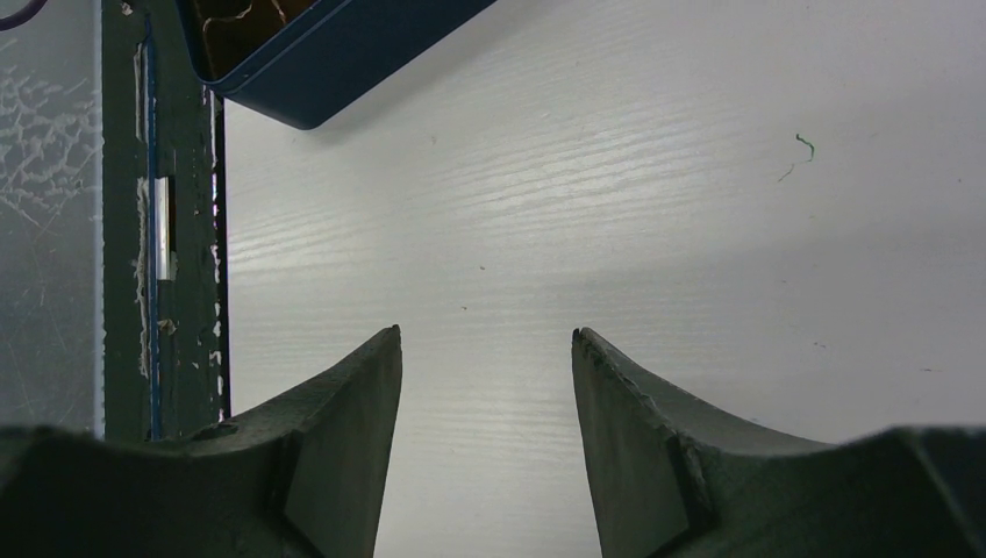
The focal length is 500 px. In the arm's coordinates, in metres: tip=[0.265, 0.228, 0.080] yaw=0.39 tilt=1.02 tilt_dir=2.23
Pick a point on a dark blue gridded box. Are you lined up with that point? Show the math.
Dark blue gridded box: pixel (299, 72)
Where the gripper would land if lowered vertically: (554, 332)
Error right in the image ≈ -0.112 m
Error up in the image ≈ 0.122 m
Image right, in the arm's axes = (cos(yaw), sin(yaw)) = (cos(0.39), sin(0.39)) = (0.925, 0.380)
Image up, in the arm's axes = (-sin(yaw), cos(yaw)) = (-0.380, 0.925)
Move = error right * image right + error up * image up = -0.112 * (0.925, 0.380) + 0.122 * (-0.380, 0.925) = (-0.150, 0.070) m
New position = tip + move = (0.265, 0.228) + (-0.150, 0.070) = (0.115, 0.298) m
Length of the move = sqrt((-0.150)^2 + 0.070^2) = 0.166 m
Lined up (within 0.02 m)? 0.166 >= 0.02, so no
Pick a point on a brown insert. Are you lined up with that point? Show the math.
Brown insert: pixel (237, 23)
Where the gripper would land if lowered vertically: (554, 332)
Error right in the image ≈ -0.153 m
Error up in the image ≈ 0.155 m
Image right, in the arm's axes = (cos(yaw), sin(yaw)) = (cos(0.39), sin(0.39)) = (0.925, 0.380)
Image up, in the arm's axes = (-sin(yaw), cos(yaw)) = (-0.380, 0.925)
Move = error right * image right + error up * image up = -0.153 * (0.925, 0.380) + 0.155 * (-0.380, 0.925) = (-0.200, 0.085) m
New position = tip + move = (0.265, 0.228) + (-0.200, 0.085) = (0.065, 0.313) m
Length of the move = sqrt((-0.200)^2 + 0.085^2) = 0.217 m
Lined up (within 0.02 m)? 0.217 >= 0.02, so no
